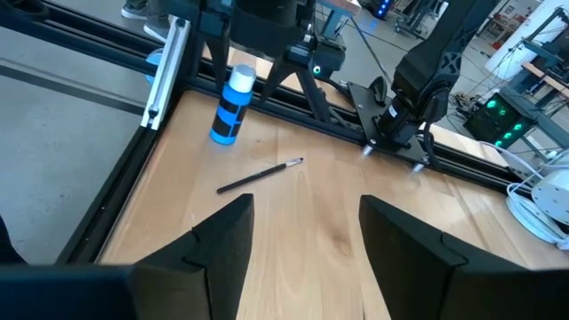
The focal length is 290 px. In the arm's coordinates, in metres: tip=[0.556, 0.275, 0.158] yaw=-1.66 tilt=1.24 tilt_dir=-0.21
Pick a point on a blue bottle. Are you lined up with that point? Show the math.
Blue bottle: at (237, 88)
Where the gripper would land, going straight down: below the image
Error right in the image: about -0.036 m
Error up in the image: about 0.218 m
Image right, in the arm's axes = (cos(yaw), sin(yaw)) = (cos(-1.66), sin(-1.66)) = (-0.089, -0.996)
Image up, in the arm's axes = (-sin(yaw), cos(yaw)) = (0.996, -0.089)
Move = error right * image right + error up * image up = -0.036 * (-0.089, -0.996) + 0.218 * (0.996, -0.089) = (0.220, 0.016) m
Goal = tip + move = (0.556, 0.275) + (0.220, 0.016) = (0.776, 0.291) m
Length of the move = sqrt(0.220^2 + 0.016^2) = 0.221 m
Lined up (within 0.02 m)? 0.221 >= 0.02, so no
